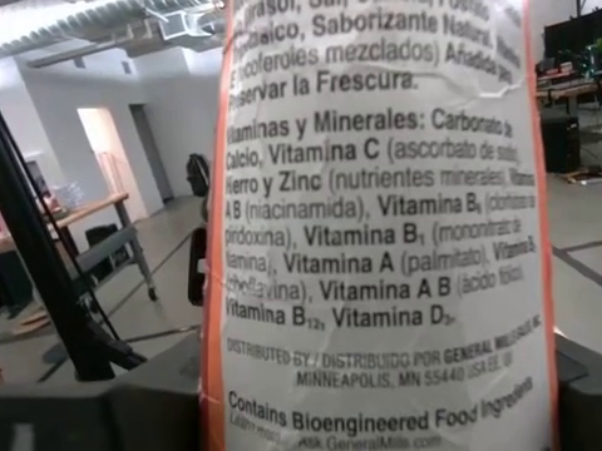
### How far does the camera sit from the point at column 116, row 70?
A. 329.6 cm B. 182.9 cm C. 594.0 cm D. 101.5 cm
C

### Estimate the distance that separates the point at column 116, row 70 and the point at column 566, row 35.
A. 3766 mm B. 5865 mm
B

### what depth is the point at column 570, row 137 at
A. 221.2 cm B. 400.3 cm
B

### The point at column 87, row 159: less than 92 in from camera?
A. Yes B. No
B

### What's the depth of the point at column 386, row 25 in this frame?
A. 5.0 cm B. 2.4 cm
A

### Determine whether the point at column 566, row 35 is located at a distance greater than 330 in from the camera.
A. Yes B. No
B

